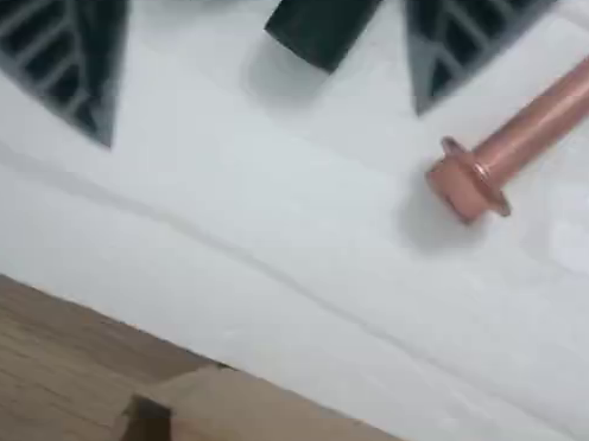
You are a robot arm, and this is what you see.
How far away does the spot at pixel column 312, row 25 sit from the point where this was shot? Use cm.
Answer: 22.0
Tell me the distance between the camera and the copper bolt at column 546, row 116. Use cm.
Answer: 22.4
How far away does the spot at pixel column 21, row 245 sit from the point where this was shot? Use cm.
Answer: 25.2
What's the camera's distance to the spot at pixel column 568, row 138? Use cm.
Answer: 23.9
How far do you reckon the spot at pixel column 572, row 101 is from the copper bolt at column 546, row 116? Use cm.
Answer: 1.2
Camera distance of the spot at pixel column 495, row 221? Use cm.
Answer: 23.9
Give me the range from the camera to the spot at pixel column 578, row 66. Use cm.
Answer: 22.8
Quick one: depth of the spot at pixel column 572, row 101? Use cm.
Answer: 22.3
